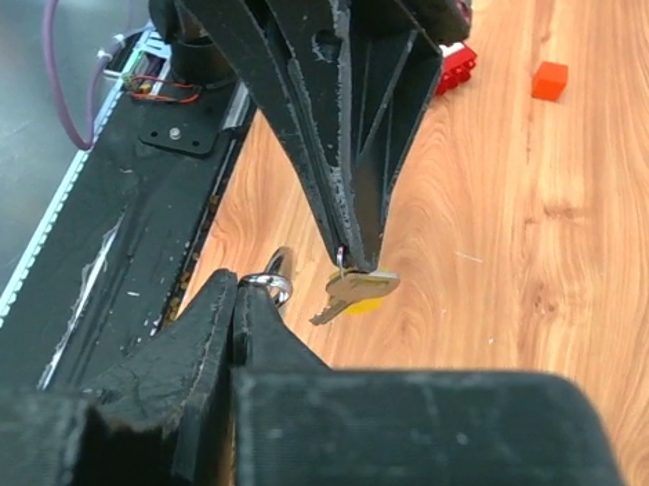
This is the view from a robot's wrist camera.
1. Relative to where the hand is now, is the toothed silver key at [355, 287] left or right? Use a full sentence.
Compared with the jaws, the toothed silver key at [355, 287] is off to the right.
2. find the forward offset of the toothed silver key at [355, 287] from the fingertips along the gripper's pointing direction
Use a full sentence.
The approach-axis offset between the TCP and the toothed silver key at [355, 287] is 3.3 cm.
